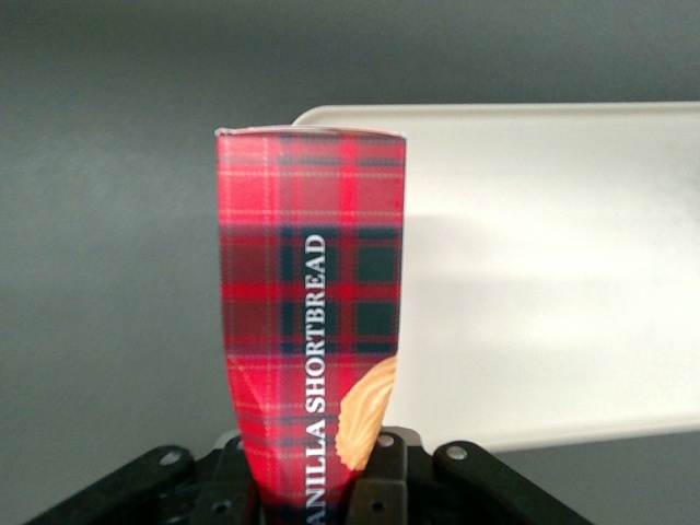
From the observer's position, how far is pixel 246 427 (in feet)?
0.322

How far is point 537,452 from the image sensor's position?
347mm

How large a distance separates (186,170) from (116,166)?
0.153ft

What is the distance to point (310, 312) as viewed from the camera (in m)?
0.095

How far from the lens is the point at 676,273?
0.348m

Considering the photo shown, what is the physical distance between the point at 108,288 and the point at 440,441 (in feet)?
0.892

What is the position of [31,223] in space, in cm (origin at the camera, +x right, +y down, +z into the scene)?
(-21.9, -3.0, 28.7)

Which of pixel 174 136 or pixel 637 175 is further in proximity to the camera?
pixel 637 175

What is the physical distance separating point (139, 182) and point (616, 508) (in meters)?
0.465

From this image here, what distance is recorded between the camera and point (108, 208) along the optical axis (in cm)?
29.2

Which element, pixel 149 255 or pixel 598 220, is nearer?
pixel 149 255

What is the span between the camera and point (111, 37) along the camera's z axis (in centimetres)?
28.3

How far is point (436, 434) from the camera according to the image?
1.089ft

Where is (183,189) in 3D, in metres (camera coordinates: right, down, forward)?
(-0.119, -0.055, 0.297)

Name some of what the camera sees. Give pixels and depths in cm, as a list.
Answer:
- red cookie box [311, 318]: 9.5 cm

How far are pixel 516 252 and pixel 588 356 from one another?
108 mm

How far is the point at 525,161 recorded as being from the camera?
0.323 meters

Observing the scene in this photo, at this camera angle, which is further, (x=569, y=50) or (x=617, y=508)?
(x=617, y=508)
